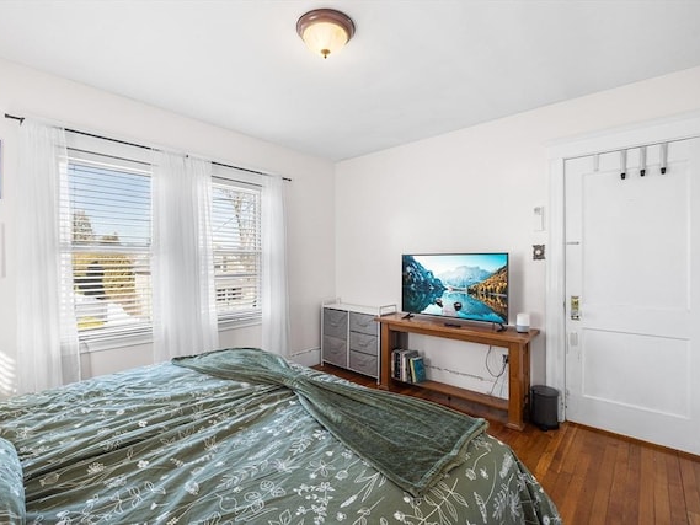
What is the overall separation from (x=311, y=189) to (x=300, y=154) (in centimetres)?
45

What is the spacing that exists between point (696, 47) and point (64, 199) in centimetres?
435

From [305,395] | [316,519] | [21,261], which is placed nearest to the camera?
[316,519]

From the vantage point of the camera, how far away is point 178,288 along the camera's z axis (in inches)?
116

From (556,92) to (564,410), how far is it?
101 inches

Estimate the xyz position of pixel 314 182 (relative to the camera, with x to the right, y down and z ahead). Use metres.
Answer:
(-0.46, -1.02, 4.30)

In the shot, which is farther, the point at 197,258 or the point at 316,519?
the point at 197,258

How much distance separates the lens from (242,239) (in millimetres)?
3594

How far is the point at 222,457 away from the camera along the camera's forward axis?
3.92ft

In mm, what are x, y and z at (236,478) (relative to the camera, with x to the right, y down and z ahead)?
(-363, 692, 1072)

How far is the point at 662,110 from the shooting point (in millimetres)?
2493

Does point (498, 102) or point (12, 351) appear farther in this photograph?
point (498, 102)

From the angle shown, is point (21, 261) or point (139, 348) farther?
point (139, 348)

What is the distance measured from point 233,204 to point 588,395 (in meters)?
3.64

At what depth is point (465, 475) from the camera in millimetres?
1141

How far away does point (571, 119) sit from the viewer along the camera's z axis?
112 inches

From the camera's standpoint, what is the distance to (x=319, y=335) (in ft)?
14.3

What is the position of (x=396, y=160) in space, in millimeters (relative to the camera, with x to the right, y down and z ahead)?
(537, -1184, 3943)

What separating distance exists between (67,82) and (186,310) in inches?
76.8

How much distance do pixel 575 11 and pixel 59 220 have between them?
3512mm

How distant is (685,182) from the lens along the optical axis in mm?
2421

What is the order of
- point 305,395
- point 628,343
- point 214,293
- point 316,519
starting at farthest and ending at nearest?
1. point 214,293
2. point 628,343
3. point 305,395
4. point 316,519

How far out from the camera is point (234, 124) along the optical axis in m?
3.29
